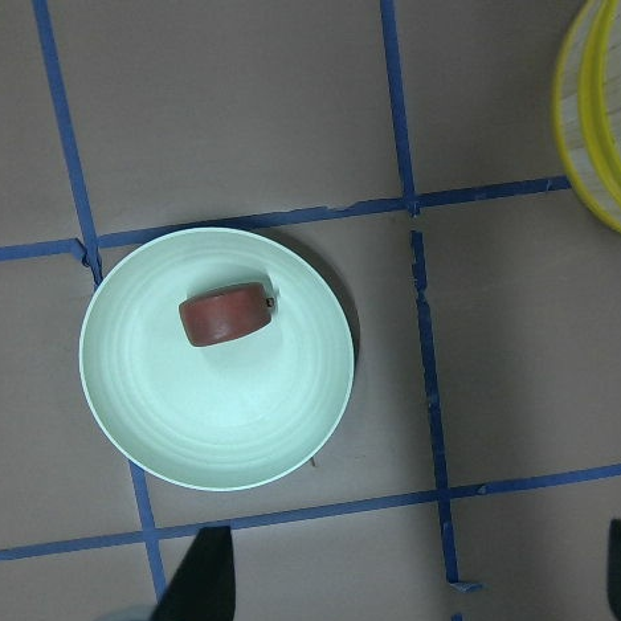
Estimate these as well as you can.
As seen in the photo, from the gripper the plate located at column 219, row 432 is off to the left.
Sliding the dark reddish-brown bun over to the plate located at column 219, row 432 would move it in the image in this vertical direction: down.
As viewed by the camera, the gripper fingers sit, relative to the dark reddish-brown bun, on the right.
